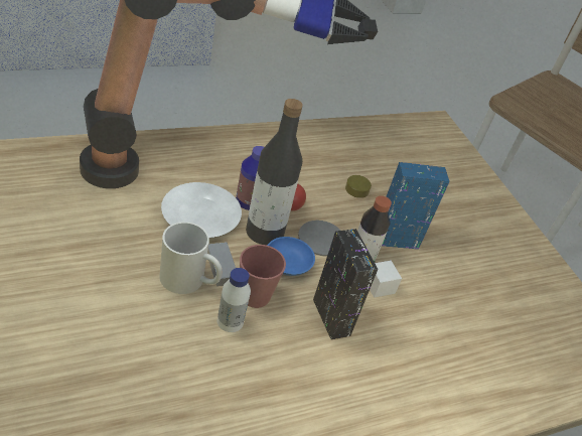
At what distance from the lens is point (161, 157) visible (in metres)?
1.449

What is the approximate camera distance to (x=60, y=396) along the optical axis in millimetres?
1023

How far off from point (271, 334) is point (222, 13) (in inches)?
22.77

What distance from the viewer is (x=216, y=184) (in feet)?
4.661

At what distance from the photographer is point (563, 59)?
2427mm

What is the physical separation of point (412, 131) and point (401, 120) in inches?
1.82

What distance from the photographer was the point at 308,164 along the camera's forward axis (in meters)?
1.524

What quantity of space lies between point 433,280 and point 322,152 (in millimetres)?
409

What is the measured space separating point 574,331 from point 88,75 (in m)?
2.085

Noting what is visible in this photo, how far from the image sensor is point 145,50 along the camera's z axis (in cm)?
119.7

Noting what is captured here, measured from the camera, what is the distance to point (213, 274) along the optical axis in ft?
4.061

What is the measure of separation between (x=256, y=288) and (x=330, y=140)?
55.5cm

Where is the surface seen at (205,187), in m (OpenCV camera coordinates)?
(-0.170, -0.060, 1.389)

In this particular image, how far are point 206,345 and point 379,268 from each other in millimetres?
350

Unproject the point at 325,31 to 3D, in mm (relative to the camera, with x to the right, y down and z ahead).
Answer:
(64, -343, 1281)

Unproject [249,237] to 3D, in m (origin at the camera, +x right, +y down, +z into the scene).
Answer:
(-0.080, 0.037, 1.329)

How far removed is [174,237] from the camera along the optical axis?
3.934 ft

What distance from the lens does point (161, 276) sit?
1.199 metres
